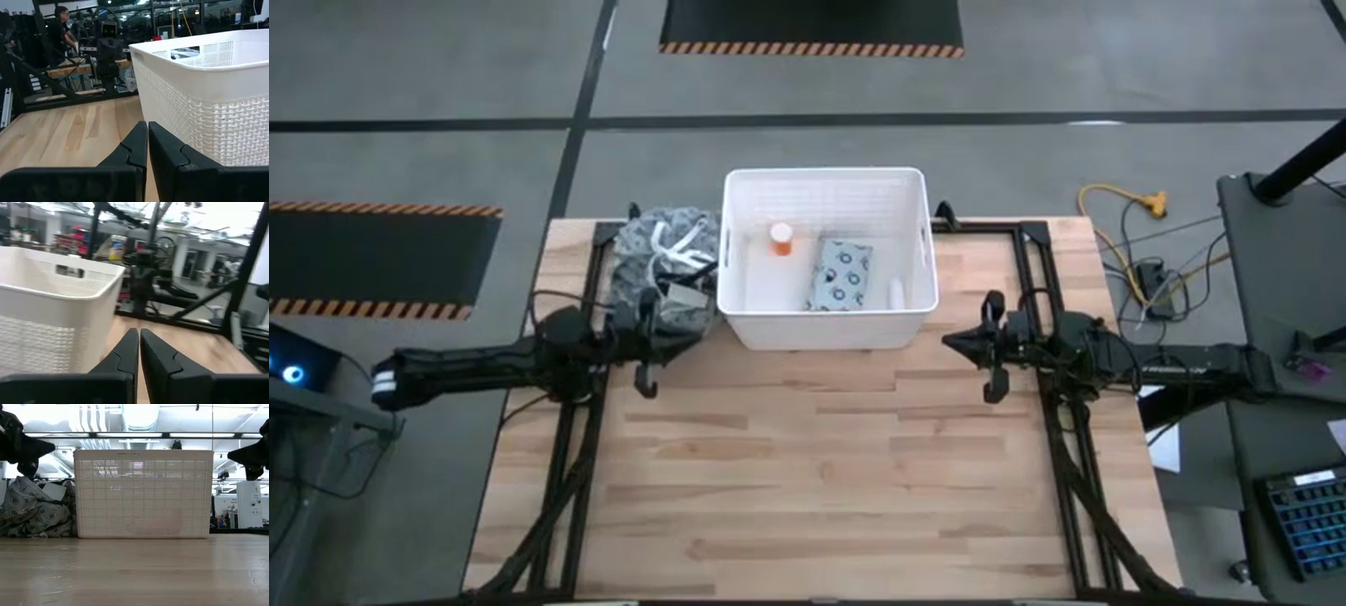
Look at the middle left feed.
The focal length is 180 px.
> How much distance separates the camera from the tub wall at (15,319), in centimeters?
13.3 cm.
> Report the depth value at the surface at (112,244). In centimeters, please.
154.4 cm.
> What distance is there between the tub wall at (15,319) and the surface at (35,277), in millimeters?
409 mm.
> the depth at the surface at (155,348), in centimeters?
7.9 cm.
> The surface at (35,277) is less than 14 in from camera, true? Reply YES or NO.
NO.
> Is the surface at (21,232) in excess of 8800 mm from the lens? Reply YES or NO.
NO.
